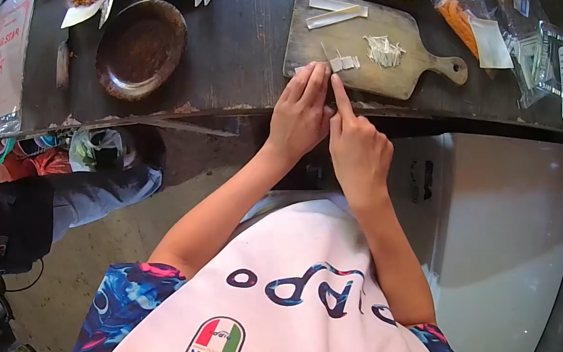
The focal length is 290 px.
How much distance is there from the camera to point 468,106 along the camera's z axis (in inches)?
17.29

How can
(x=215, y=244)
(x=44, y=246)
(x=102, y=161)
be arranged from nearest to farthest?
(x=215, y=244) → (x=44, y=246) → (x=102, y=161)

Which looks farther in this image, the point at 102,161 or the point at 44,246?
the point at 102,161

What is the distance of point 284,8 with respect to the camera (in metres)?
0.435

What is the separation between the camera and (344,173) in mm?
384

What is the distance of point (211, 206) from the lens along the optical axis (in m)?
0.419

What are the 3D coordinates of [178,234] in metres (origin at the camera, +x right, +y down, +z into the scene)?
(-0.147, 0.084, 0.392)

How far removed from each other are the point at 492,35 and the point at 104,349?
74.1 cm

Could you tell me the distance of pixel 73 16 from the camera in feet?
1.383

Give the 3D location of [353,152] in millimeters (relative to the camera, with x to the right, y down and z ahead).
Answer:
(93, -30, 368)

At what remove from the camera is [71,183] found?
825 mm

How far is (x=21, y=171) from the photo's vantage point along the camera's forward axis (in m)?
1.225

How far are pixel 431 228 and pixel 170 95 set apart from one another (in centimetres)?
64.5

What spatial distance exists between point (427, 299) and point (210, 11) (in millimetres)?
578

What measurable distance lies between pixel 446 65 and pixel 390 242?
0.316m

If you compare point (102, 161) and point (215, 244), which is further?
point (102, 161)

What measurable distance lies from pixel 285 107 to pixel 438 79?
0.277 meters

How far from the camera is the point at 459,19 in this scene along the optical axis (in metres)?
0.398

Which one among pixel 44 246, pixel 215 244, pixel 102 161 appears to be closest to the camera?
pixel 215 244

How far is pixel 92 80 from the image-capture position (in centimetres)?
44.6

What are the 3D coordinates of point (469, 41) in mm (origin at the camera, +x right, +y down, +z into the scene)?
(351, -246, 412)

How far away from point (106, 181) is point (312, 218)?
100.5 cm
